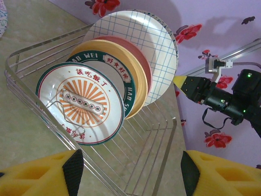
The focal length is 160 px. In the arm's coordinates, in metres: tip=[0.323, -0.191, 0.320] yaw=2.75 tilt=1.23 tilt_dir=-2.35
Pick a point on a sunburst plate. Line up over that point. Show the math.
Sunburst plate: at (79, 104)
Where the gripper would land: (7, 176)
Gap right in the image ≈ 0.057 m
Gap up in the image ≈ 0.131 m
Image right, in the arm's axes = (cos(yaw), sin(yaw)) = (cos(2.75), sin(2.75)) = (-0.924, 0.382)
Image up, in the arm's axes = (-sin(yaw), cos(yaw)) = (-0.382, -0.924)
Move = gap right · image right + gap up · image up = 0.057 · (-0.924, 0.382) + 0.131 · (-0.382, -0.924) = (-0.103, -0.099) m
New position = tip + move = (0.323, -0.191) + (-0.103, -0.099) = (0.220, -0.290) m
Distance to move = √((-0.103)² + (-0.099)²) = 0.143 m
Lined up before the move (within 0.02 m)? 0.143 ≥ 0.02, so no
